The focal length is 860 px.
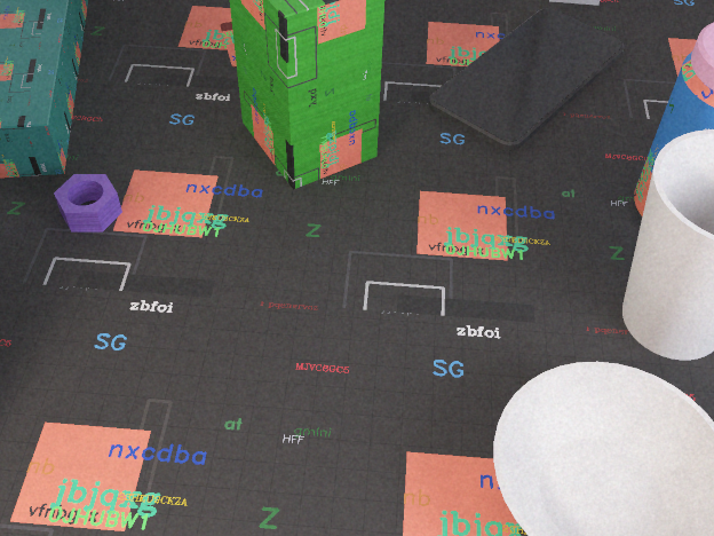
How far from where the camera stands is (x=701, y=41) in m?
0.45

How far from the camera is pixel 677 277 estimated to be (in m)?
0.41

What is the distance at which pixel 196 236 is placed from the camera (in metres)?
0.51

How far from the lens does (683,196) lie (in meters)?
0.45

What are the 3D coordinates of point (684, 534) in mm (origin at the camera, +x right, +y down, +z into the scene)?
(148, 120, 388)

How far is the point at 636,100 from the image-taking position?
60.3 cm

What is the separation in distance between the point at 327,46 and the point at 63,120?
0.629 ft

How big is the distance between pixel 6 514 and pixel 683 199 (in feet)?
1.22

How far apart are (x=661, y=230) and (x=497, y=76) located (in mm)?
236

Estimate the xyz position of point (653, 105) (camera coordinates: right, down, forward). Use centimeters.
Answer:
(20.7, -11.3, 60.0)

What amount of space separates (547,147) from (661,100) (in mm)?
101

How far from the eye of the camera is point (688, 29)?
2.162ft

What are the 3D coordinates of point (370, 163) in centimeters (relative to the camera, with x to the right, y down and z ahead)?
(0.8, -6.8, 55.7)

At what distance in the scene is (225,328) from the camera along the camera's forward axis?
472 mm

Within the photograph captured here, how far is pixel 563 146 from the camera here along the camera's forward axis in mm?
572

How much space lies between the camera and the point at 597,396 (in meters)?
0.43
